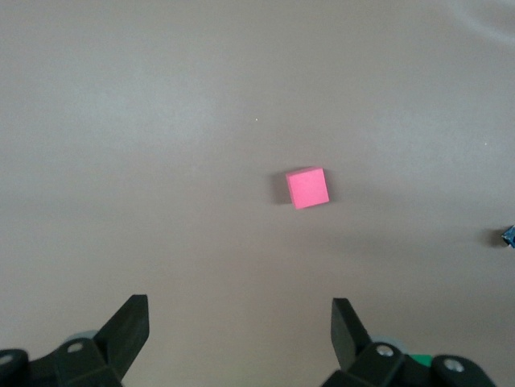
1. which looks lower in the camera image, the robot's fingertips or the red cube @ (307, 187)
the robot's fingertips
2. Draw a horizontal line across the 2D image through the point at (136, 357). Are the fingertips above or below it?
above
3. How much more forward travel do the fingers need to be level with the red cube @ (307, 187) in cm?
approximately 38.1 centimetres
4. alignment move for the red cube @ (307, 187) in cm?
right by 9.2 centimetres, then up by 4.5 centimetres
